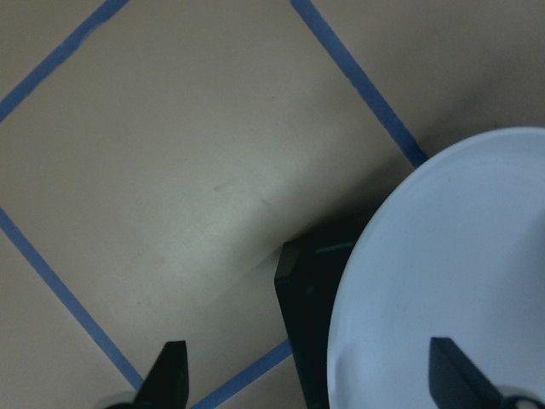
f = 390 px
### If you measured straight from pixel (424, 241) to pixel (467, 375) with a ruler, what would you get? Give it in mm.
Just about 86 millimetres.

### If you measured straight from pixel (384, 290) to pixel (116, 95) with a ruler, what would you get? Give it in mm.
Just about 193 millimetres.

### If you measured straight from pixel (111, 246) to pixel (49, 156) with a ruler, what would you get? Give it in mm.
Just about 69 millimetres.

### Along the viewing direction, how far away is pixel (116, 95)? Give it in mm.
That's 243 millimetres.

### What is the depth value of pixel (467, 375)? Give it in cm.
Roughly 11.7 centimetres.

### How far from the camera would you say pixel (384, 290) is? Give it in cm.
Maybe 19.3 centimetres.

